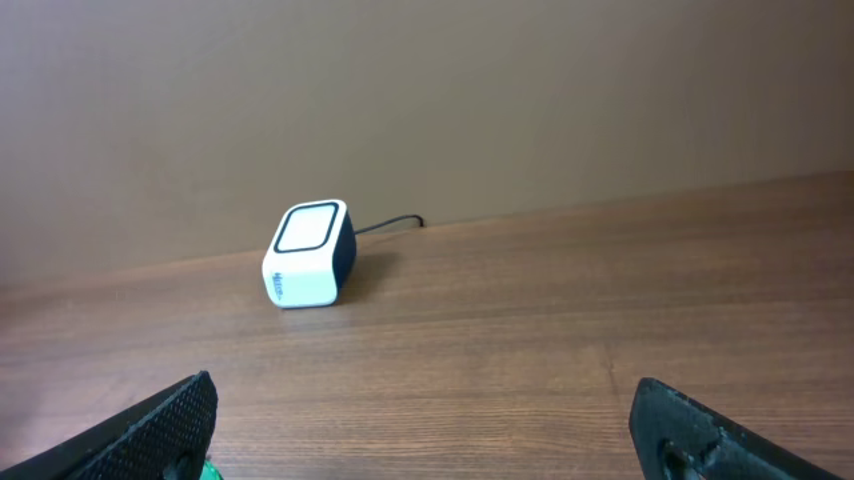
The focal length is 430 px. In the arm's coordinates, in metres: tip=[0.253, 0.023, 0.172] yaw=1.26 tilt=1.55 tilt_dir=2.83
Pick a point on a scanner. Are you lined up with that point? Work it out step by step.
Scanner: pixel (307, 254)
Going straight down, the gripper lands: below the picture
Offset right in the picture ≈ -0.162 m
Offset up in the picture ≈ 0.367 m
Picture right, in the arm's axes = (cos(yaw), sin(yaw)) = (cos(1.26), sin(1.26)) = (0.306, 0.952)
Picture up, in the arm's axes = (-sin(yaw), cos(yaw)) = (-0.952, 0.306)
Move = offset right × picture right + offset up × picture up = -0.162 × (0.306, 0.952) + 0.367 × (-0.952, 0.306) = (-0.399, -0.042) m
Target = tip + move = (0.253, 0.023) + (-0.399, -0.042) = (-0.146, -0.019) m
Length of the move = √((-0.399)² + (-0.042)²) = 0.401 m
Lined up (within 0.02 m)? 0.401 ≥ 0.02, so no
